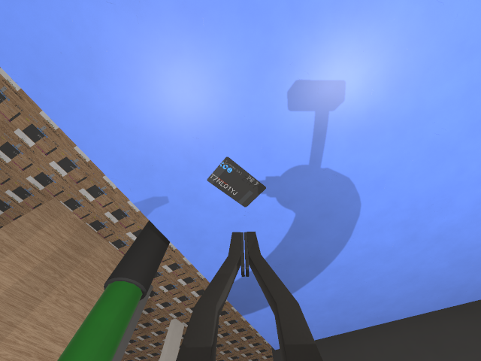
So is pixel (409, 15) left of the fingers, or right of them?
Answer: right
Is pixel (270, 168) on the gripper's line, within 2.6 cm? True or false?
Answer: false
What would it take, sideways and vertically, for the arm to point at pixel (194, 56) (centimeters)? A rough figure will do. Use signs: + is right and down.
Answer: [-6, -15]
